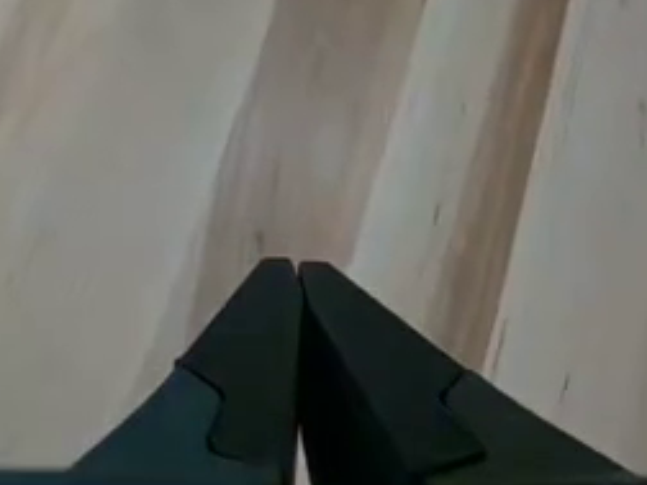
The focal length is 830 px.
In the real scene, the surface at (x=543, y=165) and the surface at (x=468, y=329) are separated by 5.6 cm, point to point.
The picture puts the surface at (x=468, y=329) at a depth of 23.9 cm.
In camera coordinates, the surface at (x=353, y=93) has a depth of 24.7 cm.
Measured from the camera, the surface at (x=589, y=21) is 26.9 cm away.
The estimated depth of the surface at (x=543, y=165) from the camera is 25.5 cm.
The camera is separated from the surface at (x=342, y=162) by 24.1 cm.
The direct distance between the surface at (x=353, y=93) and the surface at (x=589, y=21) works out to 8.3 cm.
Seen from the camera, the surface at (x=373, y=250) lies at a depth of 23.8 cm.
